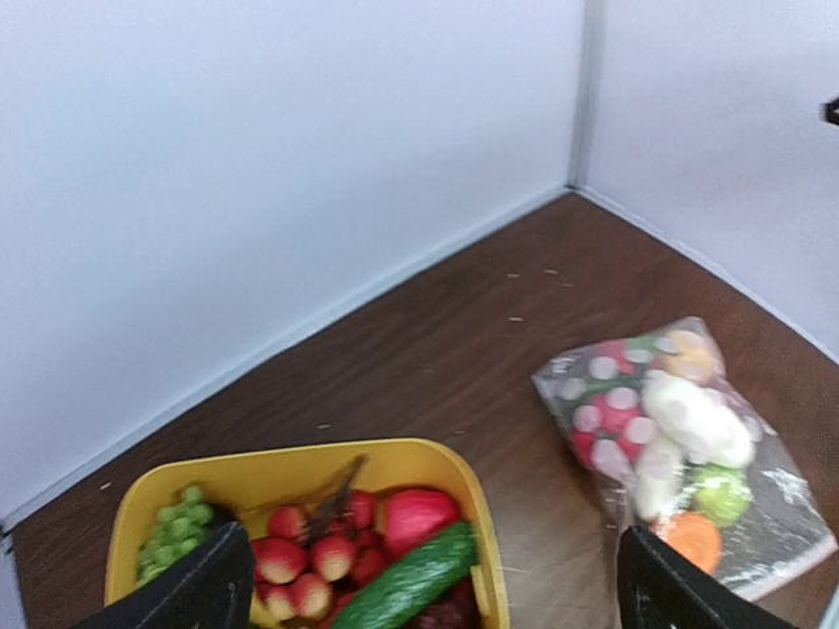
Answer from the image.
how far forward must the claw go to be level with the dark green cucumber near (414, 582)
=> 0.116 metres
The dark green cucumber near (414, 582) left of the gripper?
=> yep
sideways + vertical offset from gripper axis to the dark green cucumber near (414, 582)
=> left 0.013 metres and down 0.193 metres
